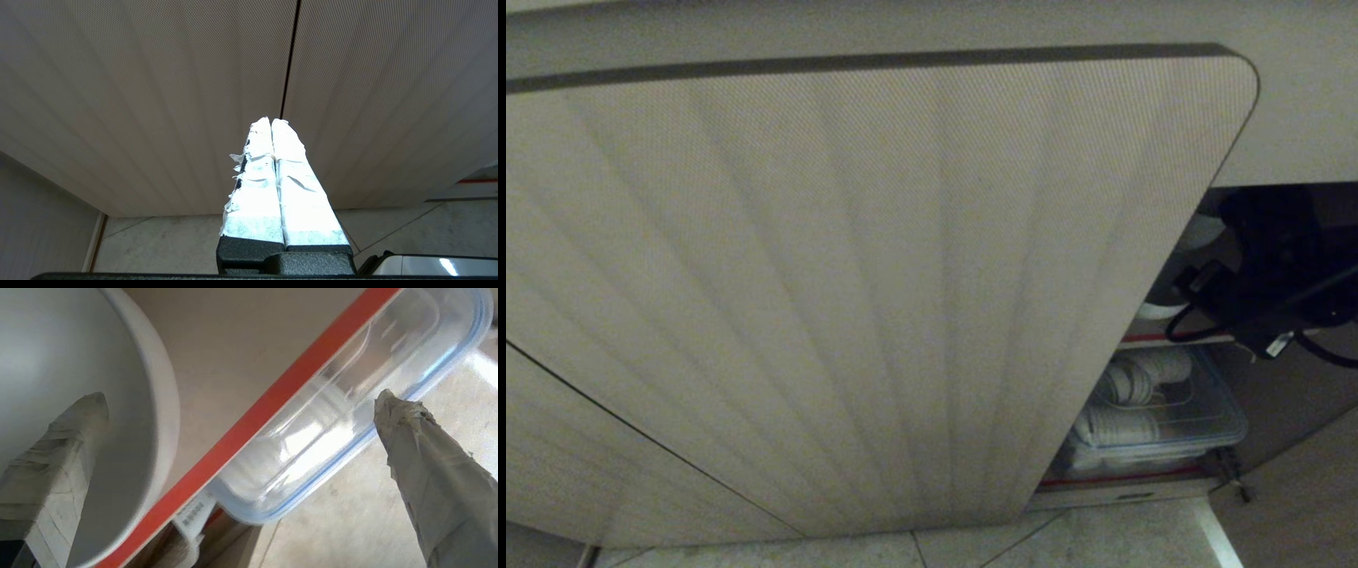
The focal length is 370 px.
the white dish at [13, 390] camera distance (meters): 0.154
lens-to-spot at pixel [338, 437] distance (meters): 0.356
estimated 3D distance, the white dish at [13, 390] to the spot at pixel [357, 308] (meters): 0.151
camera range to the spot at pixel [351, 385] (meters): 0.359
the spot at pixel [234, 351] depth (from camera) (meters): 0.164
